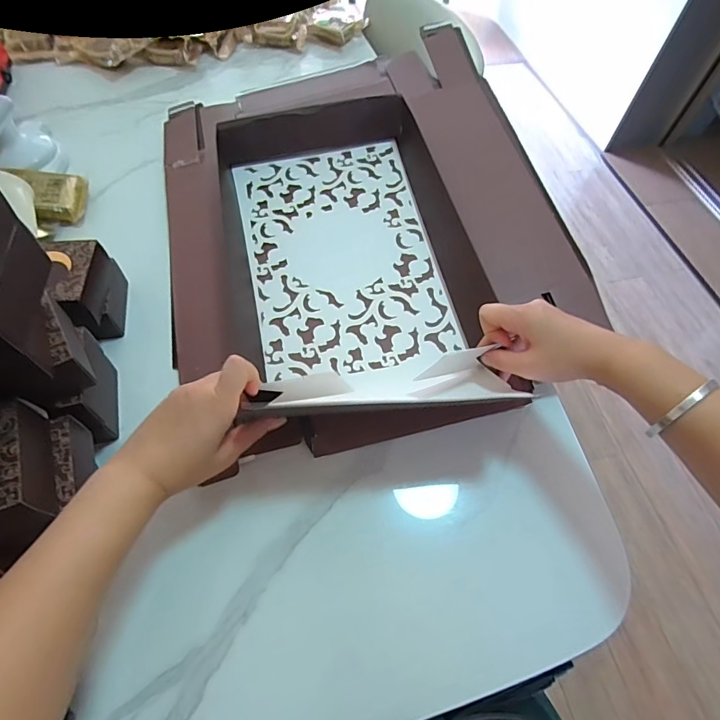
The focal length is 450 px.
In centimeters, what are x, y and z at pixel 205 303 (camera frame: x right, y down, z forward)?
(-18.9, -6.8, 54.6)

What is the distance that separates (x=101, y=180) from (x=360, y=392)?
0.537 meters

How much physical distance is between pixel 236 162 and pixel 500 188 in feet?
1.220

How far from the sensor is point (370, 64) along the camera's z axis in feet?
2.426

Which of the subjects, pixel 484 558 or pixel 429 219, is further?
pixel 429 219

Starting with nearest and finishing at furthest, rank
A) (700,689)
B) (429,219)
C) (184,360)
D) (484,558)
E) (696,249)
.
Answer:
(484,558)
(184,360)
(429,219)
(700,689)
(696,249)

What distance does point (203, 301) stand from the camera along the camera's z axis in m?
0.548

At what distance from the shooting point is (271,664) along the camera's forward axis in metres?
0.383

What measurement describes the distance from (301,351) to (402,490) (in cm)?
18.7

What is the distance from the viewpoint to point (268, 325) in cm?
52.0

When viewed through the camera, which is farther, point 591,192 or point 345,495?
point 591,192

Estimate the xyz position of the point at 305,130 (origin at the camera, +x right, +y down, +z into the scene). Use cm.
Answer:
(-8.6, -35.8, 69.9)

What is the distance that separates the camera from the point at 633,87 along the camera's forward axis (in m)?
1.828

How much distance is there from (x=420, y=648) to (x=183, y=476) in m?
0.259

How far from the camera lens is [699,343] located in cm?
142.6

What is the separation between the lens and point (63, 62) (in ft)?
2.693

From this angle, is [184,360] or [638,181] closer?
[184,360]

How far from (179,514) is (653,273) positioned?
1727mm

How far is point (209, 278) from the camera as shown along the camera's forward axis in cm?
56.3

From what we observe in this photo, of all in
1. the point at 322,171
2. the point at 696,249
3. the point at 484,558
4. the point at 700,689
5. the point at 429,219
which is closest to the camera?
the point at 484,558

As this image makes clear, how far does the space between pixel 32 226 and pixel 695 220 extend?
2.089 m

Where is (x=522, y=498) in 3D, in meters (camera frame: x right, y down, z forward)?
(0.165, 0.140, 0.452)

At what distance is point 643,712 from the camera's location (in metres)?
0.953
